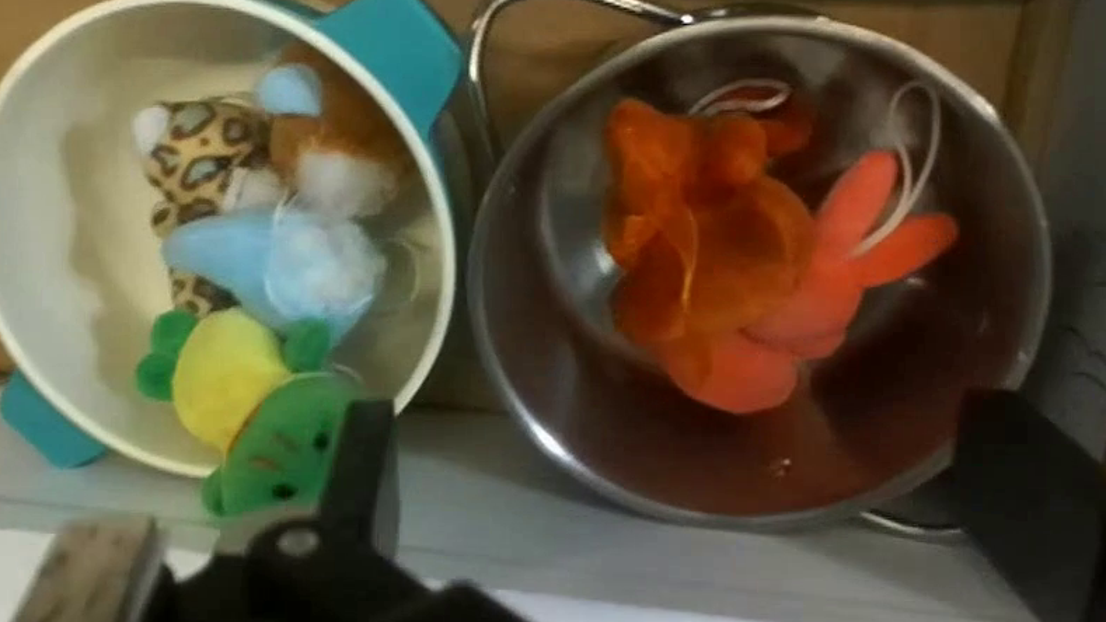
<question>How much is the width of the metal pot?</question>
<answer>Around 5 inches</answer>
